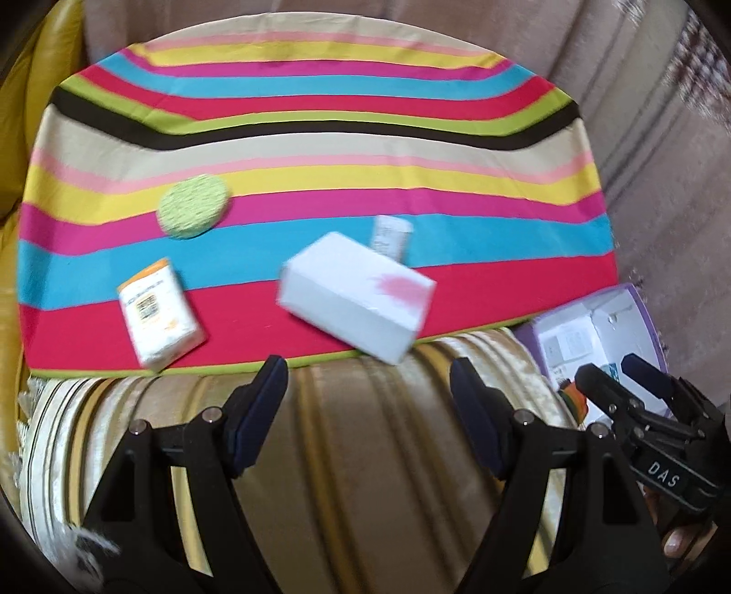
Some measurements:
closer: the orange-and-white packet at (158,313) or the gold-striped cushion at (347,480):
The gold-striped cushion.
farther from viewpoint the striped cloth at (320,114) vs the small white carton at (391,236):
The striped cloth.
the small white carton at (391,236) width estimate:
2.7 cm.
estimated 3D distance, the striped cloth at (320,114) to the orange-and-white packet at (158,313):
36.4 cm.
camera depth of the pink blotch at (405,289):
17.9 cm.
